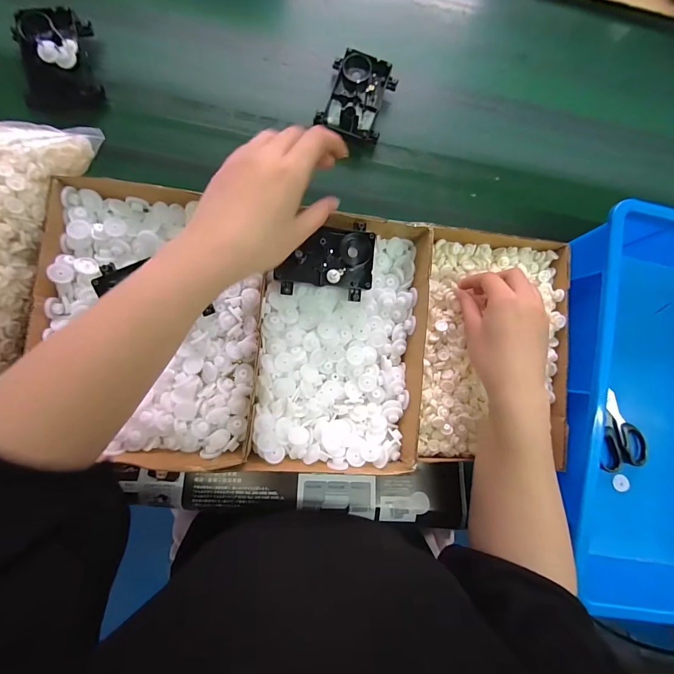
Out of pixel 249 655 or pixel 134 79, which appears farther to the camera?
pixel 134 79

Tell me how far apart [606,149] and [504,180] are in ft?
0.675

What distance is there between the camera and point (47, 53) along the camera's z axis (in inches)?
13.79

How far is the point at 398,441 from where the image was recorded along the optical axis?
36.3cm

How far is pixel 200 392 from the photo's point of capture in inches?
13.89

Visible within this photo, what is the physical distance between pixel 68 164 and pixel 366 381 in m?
0.364

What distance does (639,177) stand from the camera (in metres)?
0.543

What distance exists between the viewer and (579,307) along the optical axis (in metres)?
0.370

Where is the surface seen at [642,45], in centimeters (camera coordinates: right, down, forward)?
(47.1, -45.0, 52.5)

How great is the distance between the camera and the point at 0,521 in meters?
0.205

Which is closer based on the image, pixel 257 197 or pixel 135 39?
pixel 257 197

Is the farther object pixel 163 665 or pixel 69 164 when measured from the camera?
pixel 69 164

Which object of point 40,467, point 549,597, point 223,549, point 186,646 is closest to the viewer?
point 40,467

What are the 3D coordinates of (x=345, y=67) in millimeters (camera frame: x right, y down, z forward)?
(11, -322, 406)

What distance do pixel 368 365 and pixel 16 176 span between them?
0.368 meters

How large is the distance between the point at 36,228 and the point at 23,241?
1.6cm

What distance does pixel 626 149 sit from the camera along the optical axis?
0.517m

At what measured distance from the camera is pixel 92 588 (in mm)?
266

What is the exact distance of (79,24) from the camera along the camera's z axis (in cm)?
36.0

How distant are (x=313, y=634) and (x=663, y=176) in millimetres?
827

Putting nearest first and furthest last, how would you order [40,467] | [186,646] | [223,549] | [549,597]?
[40,467]
[549,597]
[186,646]
[223,549]

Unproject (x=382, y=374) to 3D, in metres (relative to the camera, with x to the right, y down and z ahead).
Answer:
(0.051, 0.043, 0.382)

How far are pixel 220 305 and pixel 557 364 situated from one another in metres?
0.381
